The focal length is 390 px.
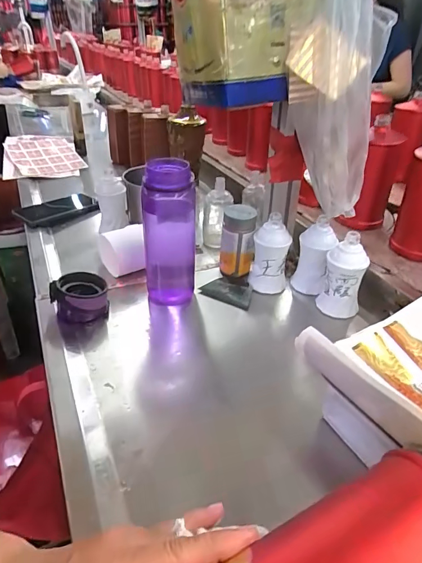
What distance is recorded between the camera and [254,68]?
0.443 m

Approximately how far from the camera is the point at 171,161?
0.491 meters

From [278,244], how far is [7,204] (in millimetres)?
1144

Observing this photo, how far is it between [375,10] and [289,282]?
361 millimetres

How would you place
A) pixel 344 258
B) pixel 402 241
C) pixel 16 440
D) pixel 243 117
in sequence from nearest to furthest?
pixel 344 258 < pixel 402 241 < pixel 16 440 < pixel 243 117

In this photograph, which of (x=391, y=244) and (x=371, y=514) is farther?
(x=391, y=244)

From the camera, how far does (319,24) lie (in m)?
0.433

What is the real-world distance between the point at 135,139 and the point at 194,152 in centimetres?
20.2

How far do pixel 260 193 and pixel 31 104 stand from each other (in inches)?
62.19

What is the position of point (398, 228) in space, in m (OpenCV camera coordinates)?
(0.315, -0.088, 0.648)

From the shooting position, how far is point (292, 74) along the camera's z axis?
453 millimetres

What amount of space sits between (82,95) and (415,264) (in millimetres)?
1638

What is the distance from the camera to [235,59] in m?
0.430

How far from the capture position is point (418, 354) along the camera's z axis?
1.350ft

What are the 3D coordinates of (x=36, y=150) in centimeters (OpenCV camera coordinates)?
(-47.7, -35.7, 105.4)

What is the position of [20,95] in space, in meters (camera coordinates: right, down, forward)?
(-0.940, -0.915, 1.904)

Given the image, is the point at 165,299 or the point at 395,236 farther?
the point at 395,236

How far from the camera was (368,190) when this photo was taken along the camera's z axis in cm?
68.8

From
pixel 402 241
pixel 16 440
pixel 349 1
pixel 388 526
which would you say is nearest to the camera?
pixel 388 526

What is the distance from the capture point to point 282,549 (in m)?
0.201

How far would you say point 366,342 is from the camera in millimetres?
408

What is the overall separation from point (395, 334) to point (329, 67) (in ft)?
1.024

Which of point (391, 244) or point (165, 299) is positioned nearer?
point (165, 299)
